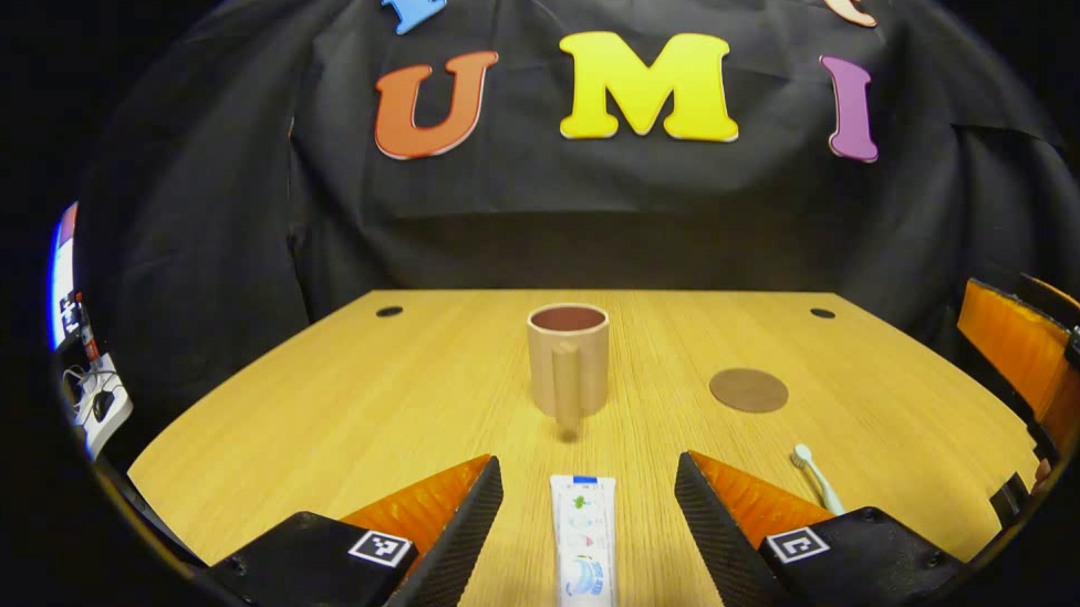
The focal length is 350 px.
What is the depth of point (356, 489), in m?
0.191
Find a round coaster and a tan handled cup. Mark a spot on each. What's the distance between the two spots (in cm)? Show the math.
Round coaster: pixel (745, 389), depth ≈ 32.7 cm
Tan handled cup: pixel (578, 347), depth ≈ 27.8 cm
Difference across the image ≈ 17.5 cm
Depth difference = 32.7 − 27.8 = 4.9 cm
Total distance = √(difference across the image² + depth difference²) = √(17.5² + 4.9²) = 18.2 cm
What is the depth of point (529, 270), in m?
0.658
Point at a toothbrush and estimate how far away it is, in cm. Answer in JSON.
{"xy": [799, 452], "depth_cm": 22.1}
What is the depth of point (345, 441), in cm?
23.8
